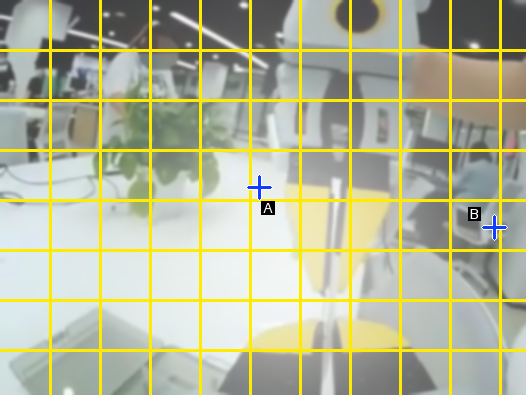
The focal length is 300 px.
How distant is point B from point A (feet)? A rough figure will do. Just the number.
6
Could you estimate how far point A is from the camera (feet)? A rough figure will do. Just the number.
4
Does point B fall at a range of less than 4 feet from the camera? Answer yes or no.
No.
